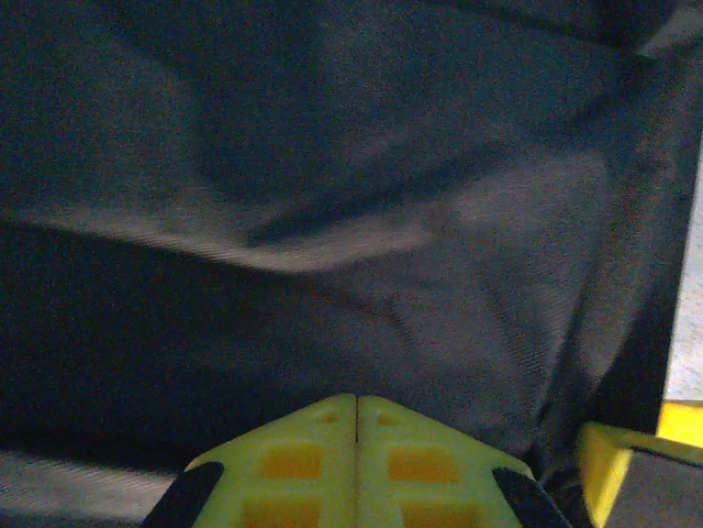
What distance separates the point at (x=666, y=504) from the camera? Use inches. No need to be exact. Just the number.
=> 6
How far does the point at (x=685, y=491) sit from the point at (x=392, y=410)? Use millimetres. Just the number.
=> 127
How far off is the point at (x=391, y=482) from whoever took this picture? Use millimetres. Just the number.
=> 61
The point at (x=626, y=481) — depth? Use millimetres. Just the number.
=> 151
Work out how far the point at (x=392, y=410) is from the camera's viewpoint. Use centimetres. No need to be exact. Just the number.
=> 8
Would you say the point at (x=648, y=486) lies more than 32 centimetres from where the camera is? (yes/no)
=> No
